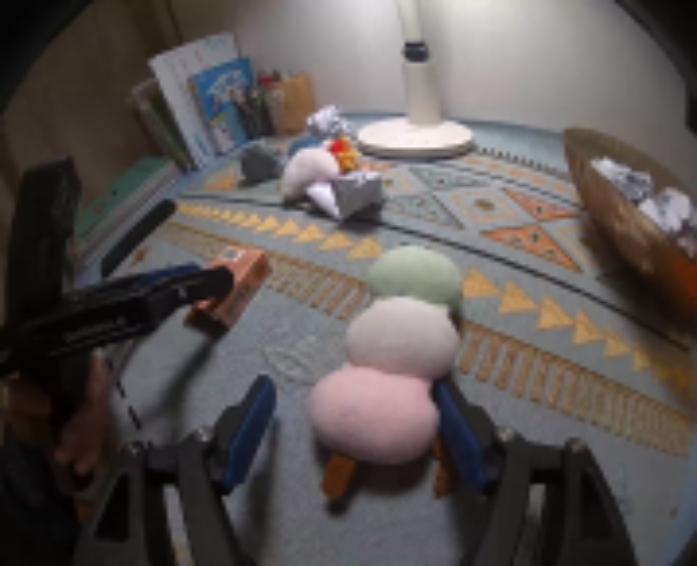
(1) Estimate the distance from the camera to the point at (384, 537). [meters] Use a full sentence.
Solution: Relative to the camera, the point at (384, 537) sits at a depth of 0.08 m.
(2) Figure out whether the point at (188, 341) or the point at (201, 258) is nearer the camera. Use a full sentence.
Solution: Comparing how far the point at (201, 258) and the point at (188, 341) are from the camera, the nearer is the point at (188, 341).
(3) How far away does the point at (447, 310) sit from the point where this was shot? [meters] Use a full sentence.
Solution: The distance between the lens and the point at (447, 310) is 0.12 m.
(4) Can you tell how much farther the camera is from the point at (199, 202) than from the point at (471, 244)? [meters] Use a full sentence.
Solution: Seen from the camera, the point at (199, 202) lies further off than the point at (471, 244) by about 0.15 m.
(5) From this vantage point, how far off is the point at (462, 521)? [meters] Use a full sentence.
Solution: The distance between the lens and the point at (462, 521) is 0.08 m.
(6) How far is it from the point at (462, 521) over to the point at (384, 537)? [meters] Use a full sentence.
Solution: The vector from the point at (462, 521) to the point at (384, 537) has a length of 0.03 m.
